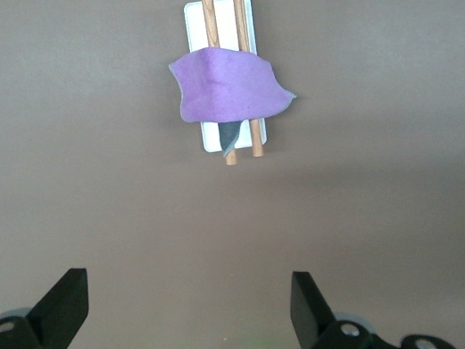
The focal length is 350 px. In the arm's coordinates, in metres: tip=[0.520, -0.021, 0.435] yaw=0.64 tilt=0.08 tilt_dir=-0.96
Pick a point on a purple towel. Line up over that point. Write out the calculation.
Purple towel: pixel (228, 85)
Spot straight below the gripper: (207, 154)
Offset right in the image ≈ 0.033 m
Offset up in the image ≈ 0.109 m
Image right, in the arm's axes = (cos(yaw), sin(yaw)) = (cos(0.64), sin(0.64)) = (0.802, 0.597)
Image up, in the arm's axes = (-sin(yaw), cos(yaw)) = (-0.597, 0.802)
Move = offset right × image right + offset up × image up = 0.033 × (0.802, 0.597) + 0.109 × (-0.597, 0.802) = (-0.039, 0.107) m
New position = tip + move = (0.520, -0.021) + (-0.039, 0.107) = (0.481, 0.086) m
Length of the move = √((-0.039)² + 0.107²) = 0.114 m
Already lined up (within 0.02 m)? 0.114 ≥ 0.02, so no
